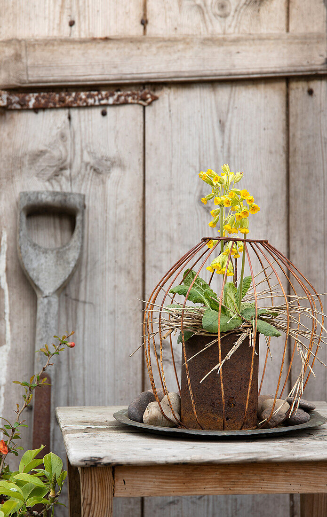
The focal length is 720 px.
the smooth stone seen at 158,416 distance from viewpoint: 0.97 meters
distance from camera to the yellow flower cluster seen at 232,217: 0.98 meters
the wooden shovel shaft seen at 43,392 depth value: 1.21 meters
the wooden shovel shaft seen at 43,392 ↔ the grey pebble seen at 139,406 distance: 0.26 meters
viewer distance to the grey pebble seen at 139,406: 1.01 meters
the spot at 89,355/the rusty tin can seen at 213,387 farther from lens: the spot at 89,355
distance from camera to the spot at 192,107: 1.35 meters
